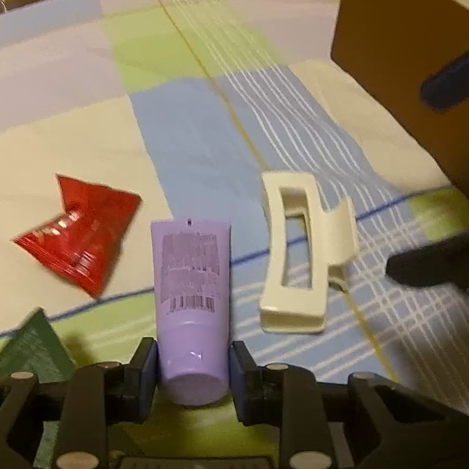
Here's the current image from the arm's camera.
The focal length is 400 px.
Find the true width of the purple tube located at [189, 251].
0.030 m
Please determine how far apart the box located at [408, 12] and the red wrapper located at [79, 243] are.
0.270 m
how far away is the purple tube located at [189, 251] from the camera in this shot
0.187 m
